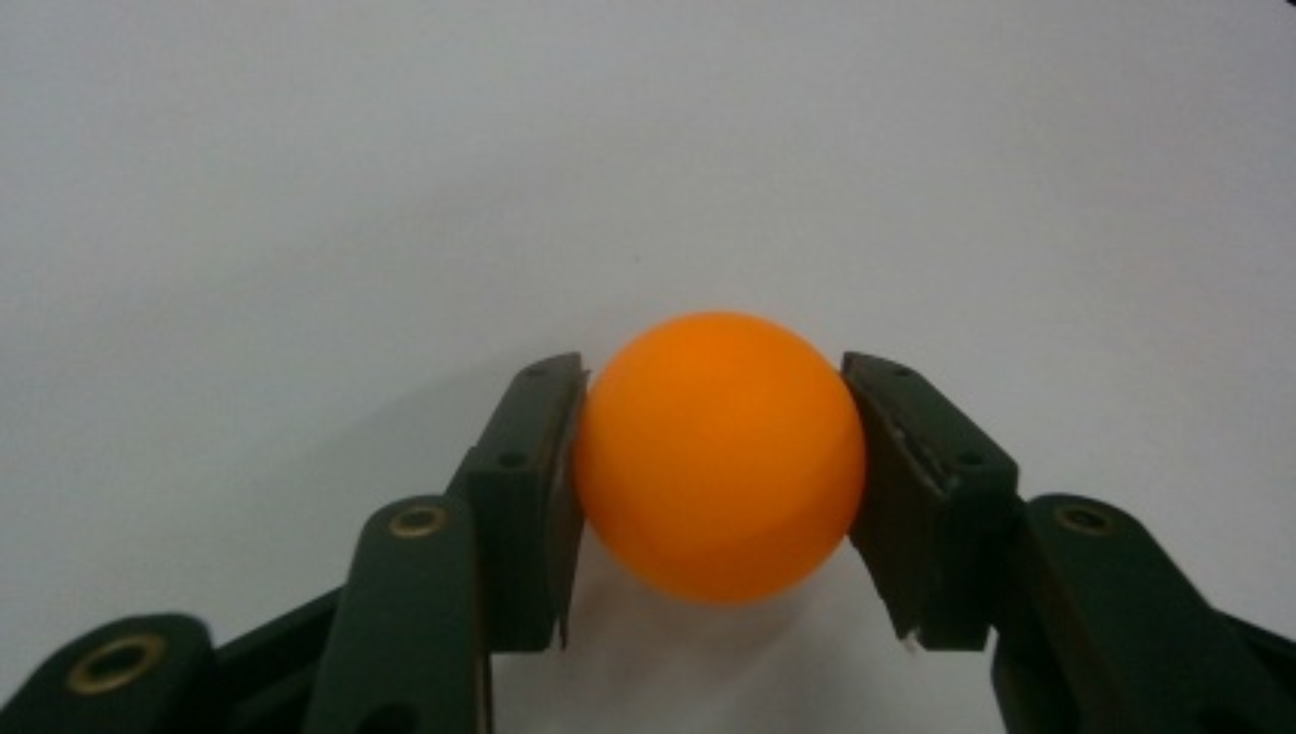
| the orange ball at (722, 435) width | 34 mm |
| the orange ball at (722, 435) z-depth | 69 mm |
